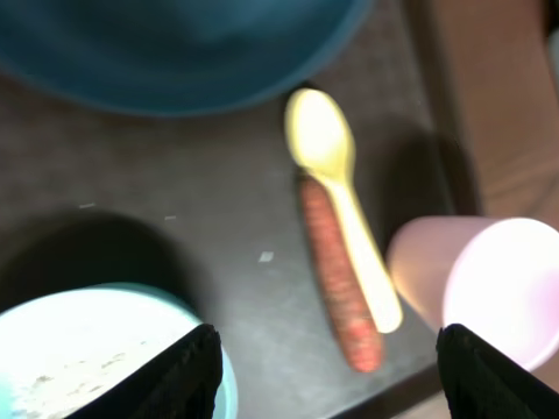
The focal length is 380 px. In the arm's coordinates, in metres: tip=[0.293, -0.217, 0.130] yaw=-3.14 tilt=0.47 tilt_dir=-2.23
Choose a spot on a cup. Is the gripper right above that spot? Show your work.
Cup: at (507, 286)
Where the gripper would land: (257, 247)
Gap right in the image ≈ 0.124 m
Gap up in the image ≈ -0.015 m
Image right, in the arm's axes = (cos(yaw), sin(yaw)) = (cos(-3.14), sin(-3.14)) = (-1.000, -0.002)
Image up, in the arm's axes = (-sin(yaw), cos(yaw)) = (0.002, -1.000)
Move = gap right × image right + gap up × image up = 0.124 × (-1.000, -0.002) + (-0.015) × (0.002, -1.000) = (-0.124, 0.015) m
Goal = tip + move = (0.293, -0.217) + (-0.124, 0.015) = (0.169, -0.202) m
Distance to move = √((-0.124)² + 0.015²) = 0.125 m
Lined up (within 0.02 m)? 0.125 ≥ 0.02, so no
